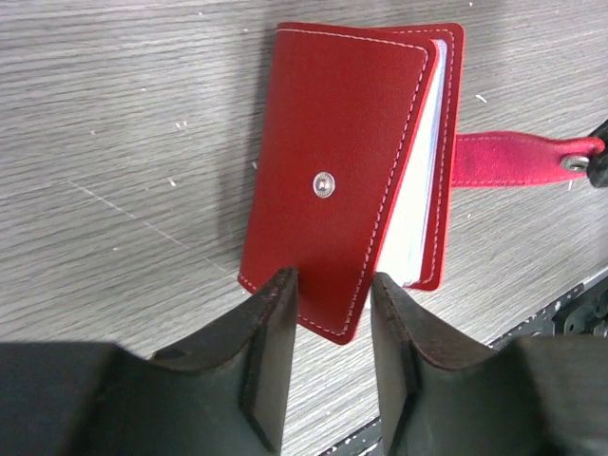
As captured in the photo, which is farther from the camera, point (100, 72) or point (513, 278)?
point (513, 278)

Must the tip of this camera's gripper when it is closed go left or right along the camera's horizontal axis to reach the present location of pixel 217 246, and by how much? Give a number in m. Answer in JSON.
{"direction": "left", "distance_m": 0.047}

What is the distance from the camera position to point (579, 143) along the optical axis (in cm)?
11.7

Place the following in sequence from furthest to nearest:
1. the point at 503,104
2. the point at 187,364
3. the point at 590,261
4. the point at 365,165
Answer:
the point at 590,261 → the point at 503,104 → the point at 365,165 → the point at 187,364

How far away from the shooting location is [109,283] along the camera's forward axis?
0.165 m

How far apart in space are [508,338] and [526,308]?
0.091ft

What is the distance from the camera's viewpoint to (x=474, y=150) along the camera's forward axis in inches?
5.68

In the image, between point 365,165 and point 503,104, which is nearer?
point 365,165

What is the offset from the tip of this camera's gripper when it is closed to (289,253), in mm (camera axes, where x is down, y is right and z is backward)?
(-9, -16, -4)

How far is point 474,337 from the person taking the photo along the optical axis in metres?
0.281

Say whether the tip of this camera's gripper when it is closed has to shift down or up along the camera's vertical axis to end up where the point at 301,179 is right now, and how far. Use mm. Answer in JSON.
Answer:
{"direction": "up", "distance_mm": 36}

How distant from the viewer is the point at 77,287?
0.160 meters

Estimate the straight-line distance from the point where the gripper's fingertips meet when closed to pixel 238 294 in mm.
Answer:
59

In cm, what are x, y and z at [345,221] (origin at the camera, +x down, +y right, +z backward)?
(-0.2, 1.4, -13.7)

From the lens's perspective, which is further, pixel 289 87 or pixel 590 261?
pixel 590 261

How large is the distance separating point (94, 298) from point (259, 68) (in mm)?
112

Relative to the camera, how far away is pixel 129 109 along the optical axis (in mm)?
154

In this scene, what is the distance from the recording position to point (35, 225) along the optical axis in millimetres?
150

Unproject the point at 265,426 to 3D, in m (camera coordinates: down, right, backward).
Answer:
(0.042, -0.008, -0.086)

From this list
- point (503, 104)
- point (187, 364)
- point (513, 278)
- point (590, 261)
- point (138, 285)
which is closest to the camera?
point (187, 364)

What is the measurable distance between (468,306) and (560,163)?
16.8cm

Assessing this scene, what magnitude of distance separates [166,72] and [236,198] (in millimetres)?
55

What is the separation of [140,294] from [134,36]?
0.097 m

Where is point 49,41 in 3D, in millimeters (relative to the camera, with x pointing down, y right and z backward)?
(-60, -82, -139)

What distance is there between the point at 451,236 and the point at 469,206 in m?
0.022

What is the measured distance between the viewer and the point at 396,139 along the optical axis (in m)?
0.124

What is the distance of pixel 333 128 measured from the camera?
0.452 feet
